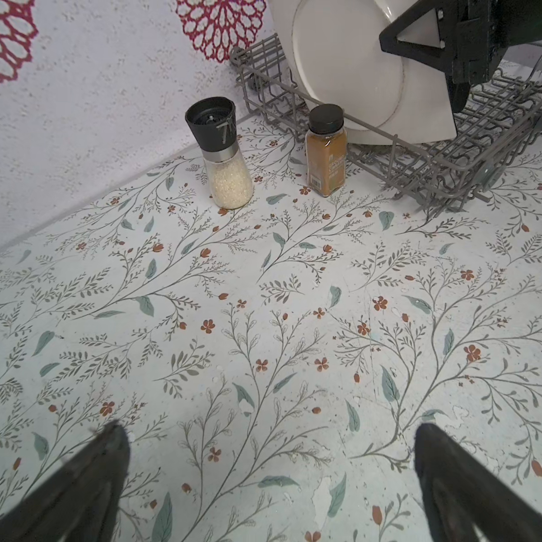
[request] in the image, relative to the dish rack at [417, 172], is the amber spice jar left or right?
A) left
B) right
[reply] A
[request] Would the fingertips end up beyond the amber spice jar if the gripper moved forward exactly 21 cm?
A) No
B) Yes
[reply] A
